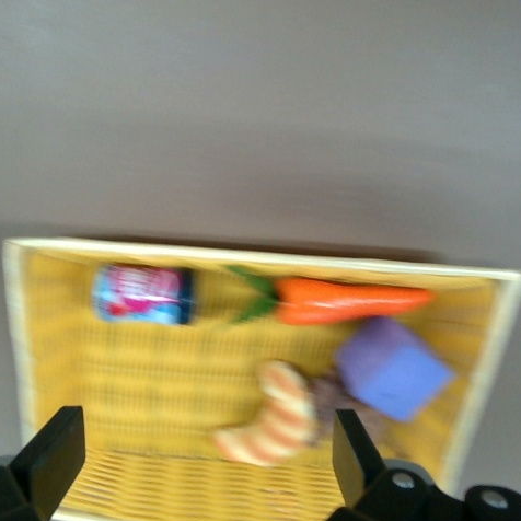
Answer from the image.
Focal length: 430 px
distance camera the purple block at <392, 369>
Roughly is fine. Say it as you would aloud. thirty-four centimetres
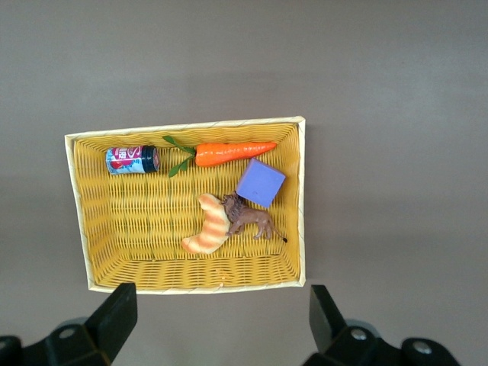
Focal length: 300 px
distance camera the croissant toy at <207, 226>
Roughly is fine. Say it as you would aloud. fifty-three centimetres
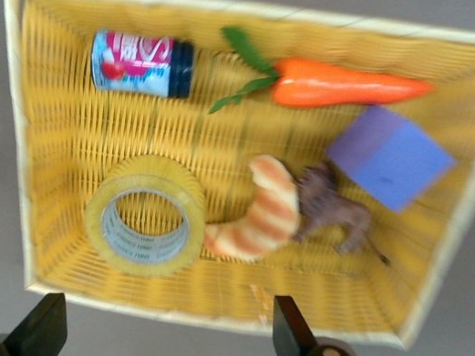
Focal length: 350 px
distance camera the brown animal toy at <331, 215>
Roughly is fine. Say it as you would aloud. thirty-three centimetres
